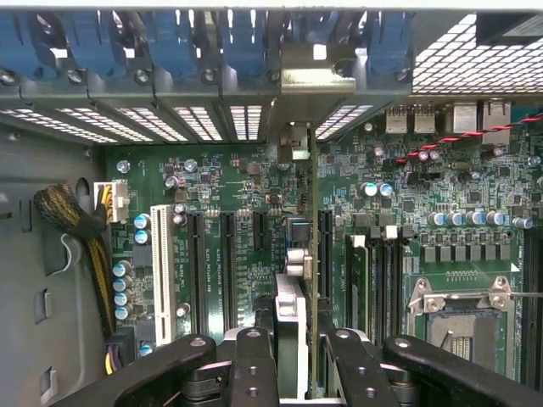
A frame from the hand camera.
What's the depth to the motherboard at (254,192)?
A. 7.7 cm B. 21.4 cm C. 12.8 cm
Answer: B. 21.4 cm
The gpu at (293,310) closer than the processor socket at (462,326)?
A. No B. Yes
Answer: B. Yes
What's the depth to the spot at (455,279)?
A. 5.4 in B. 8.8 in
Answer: B. 8.8 in
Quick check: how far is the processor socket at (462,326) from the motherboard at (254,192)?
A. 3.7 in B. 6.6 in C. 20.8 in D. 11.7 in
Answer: B. 6.6 in
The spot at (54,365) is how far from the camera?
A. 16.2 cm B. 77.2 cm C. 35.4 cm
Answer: A. 16.2 cm
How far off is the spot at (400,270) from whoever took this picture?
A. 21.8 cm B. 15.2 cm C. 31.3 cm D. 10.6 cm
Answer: A. 21.8 cm
